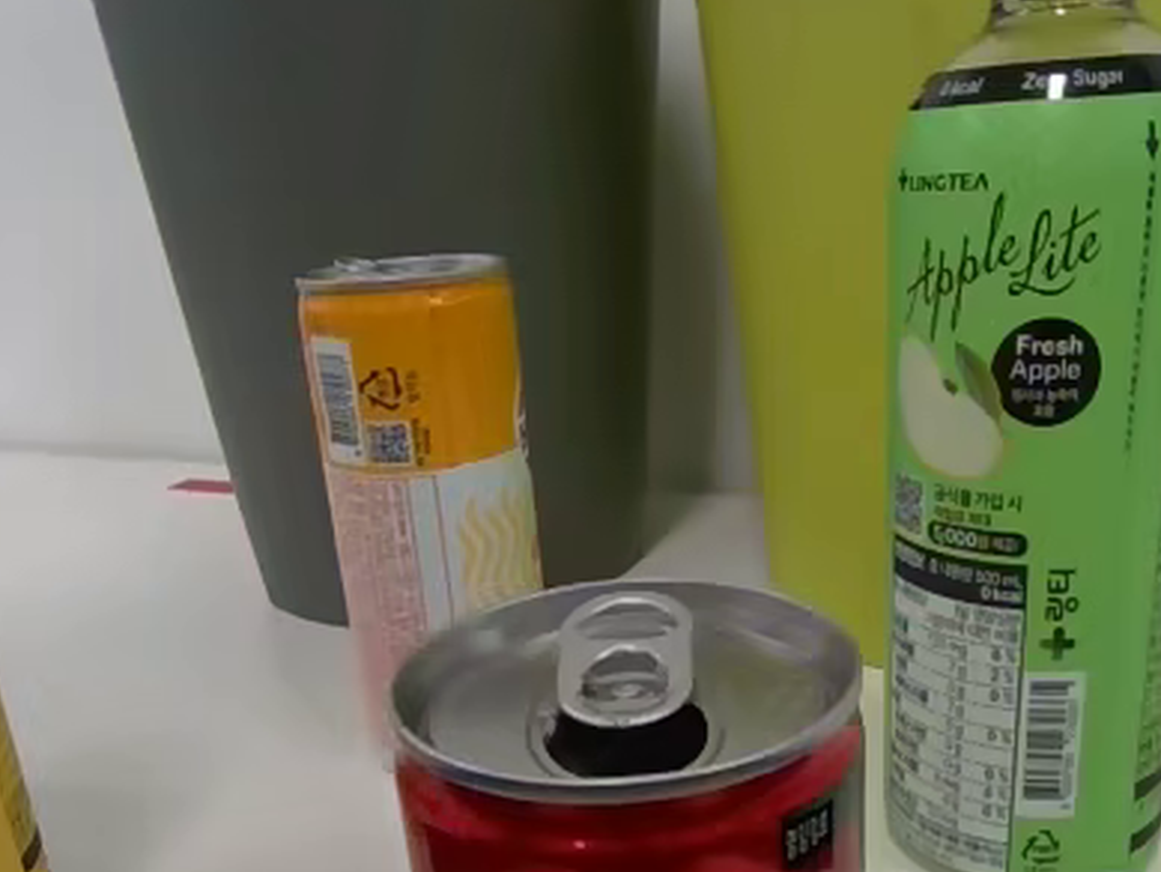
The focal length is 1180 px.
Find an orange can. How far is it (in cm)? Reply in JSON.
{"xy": [416, 392], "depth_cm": 27.5}
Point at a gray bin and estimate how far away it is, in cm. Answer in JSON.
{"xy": [279, 94], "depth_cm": 34.1}
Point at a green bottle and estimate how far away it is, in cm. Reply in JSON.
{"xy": [1055, 228], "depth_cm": 20.3}
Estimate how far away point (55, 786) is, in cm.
33.0
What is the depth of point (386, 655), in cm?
30.4
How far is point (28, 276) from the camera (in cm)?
65.4
